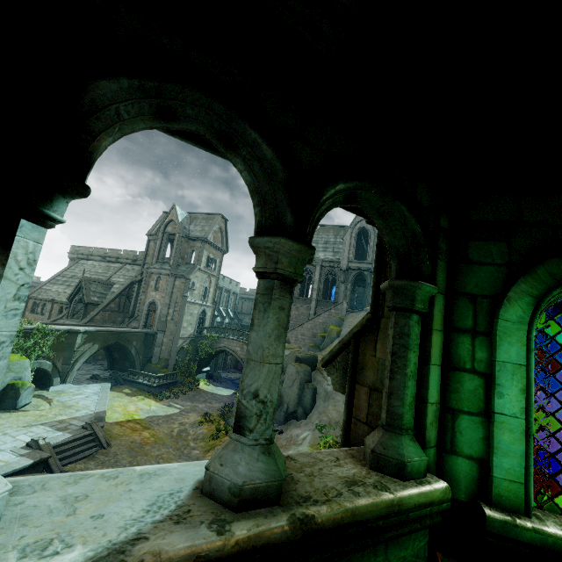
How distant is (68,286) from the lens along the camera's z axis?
1582 inches

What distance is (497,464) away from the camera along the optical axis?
225cm

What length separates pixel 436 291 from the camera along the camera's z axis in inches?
95.9

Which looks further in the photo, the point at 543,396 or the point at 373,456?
the point at 543,396

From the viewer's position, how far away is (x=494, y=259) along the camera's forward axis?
8.37 feet

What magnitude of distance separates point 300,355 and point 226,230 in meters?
26.4

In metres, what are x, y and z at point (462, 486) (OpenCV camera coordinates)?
(1.48, 1.68, 2.29)

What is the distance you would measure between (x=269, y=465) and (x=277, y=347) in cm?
66

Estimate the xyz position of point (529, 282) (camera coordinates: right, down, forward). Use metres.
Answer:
(2.15, 0.01, 2.43)

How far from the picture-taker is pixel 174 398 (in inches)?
1150

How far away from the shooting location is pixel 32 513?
1.26m

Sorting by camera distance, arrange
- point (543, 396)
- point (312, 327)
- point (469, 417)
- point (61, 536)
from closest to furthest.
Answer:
1. point (61, 536)
2. point (469, 417)
3. point (543, 396)
4. point (312, 327)

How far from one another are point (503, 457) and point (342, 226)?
40482 mm

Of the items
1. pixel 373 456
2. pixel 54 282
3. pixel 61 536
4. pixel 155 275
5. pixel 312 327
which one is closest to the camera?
pixel 61 536

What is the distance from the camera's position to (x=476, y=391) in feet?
7.87

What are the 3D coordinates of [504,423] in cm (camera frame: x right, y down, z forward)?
(182, 116, 229)

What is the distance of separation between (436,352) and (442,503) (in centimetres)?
111

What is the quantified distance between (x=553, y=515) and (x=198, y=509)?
2768 mm

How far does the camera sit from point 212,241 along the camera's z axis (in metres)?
39.2

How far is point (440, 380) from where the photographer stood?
8.14ft

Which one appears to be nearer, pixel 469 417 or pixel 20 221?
pixel 20 221

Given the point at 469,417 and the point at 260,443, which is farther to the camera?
the point at 469,417

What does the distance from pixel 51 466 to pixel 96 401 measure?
8.69 m
